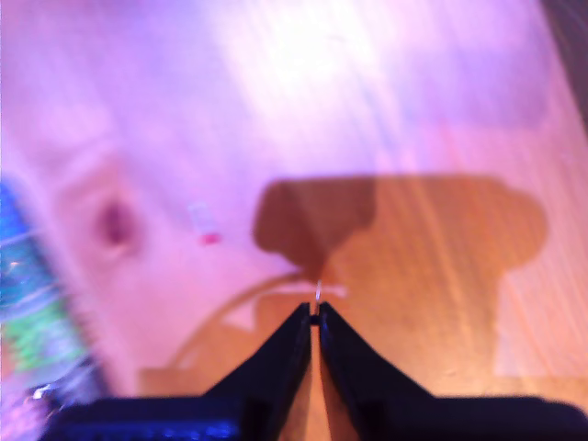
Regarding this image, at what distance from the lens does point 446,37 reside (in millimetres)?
134

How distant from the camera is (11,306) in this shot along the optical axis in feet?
0.564

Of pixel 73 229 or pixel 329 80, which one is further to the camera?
pixel 73 229

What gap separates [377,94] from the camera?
0.141 m

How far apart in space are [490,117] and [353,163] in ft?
0.154

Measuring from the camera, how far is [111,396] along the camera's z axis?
0.608ft

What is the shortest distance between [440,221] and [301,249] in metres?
0.051

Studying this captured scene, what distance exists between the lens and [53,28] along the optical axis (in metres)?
0.153

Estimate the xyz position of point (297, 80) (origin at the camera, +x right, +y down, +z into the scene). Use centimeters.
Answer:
(-0.1, -5.0, 14.4)

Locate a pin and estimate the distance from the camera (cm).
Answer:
[318, 292], 16.0 cm

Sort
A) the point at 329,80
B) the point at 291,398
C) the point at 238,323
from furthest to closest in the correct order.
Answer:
the point at 238,323 → the point at 329,80 → the point at 291,398

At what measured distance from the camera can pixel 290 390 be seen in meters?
0.089

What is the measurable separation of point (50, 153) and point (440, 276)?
0.157 m

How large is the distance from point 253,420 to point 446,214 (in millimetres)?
109

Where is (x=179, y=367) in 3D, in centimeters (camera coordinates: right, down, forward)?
(-5.1, 6.0, 17.7)

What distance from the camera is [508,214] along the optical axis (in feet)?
0.470

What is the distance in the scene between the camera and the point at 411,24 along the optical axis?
13.5 centimetres

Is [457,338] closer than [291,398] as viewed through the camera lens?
No
